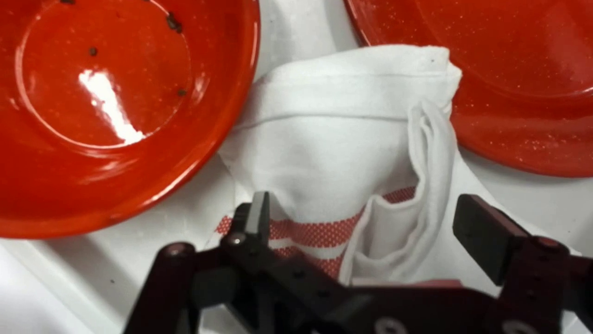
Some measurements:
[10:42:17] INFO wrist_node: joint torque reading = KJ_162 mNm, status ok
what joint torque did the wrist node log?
it logged a joint torque of KJ_162 mNm.
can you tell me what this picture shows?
a black gripper reaches over a folded white cloth with red stripes, with shiny red dishes on either side on a white surface.
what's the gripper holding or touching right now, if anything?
its open jaws are over a folded white cloth, and it doesn't clearly have a grip on anything.
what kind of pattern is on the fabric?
red woven stripes
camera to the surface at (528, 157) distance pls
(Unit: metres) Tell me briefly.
0.181 meters.
